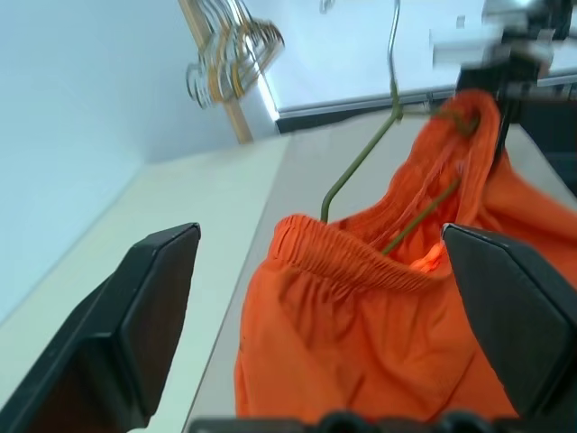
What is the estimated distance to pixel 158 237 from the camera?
0.085 meters

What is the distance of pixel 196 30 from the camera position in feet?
2.557

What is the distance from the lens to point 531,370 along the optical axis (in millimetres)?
69

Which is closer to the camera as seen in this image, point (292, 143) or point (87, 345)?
point (87, 345)

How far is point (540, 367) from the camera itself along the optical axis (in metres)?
0.067

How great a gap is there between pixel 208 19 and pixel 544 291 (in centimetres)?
87.3

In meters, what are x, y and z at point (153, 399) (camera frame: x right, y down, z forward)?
(-0.028, 0.038, 0.073)

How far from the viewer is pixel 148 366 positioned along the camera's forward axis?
0.227 ft

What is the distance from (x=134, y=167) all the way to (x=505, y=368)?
901mm

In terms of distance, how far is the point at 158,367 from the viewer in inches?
2.90

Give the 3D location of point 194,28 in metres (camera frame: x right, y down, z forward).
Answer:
(-0.211, -0.410, 0.779)

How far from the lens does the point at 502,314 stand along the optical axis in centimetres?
7.8

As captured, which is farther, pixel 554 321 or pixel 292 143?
pixel 292 143

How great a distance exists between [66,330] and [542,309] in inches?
3.42

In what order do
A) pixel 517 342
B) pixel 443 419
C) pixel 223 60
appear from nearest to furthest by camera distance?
pixel 443 419
pixel 517 342
pixel 223 60

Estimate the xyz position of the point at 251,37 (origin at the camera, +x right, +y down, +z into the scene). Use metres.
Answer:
(-0.089, -0.407, 0.815)

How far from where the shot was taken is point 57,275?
647 millimetres

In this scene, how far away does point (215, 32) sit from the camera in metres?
0.779

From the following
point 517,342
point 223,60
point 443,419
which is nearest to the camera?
point 443,419

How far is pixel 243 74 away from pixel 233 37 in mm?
87

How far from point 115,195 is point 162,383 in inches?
32.21

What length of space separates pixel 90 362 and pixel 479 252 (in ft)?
0.290
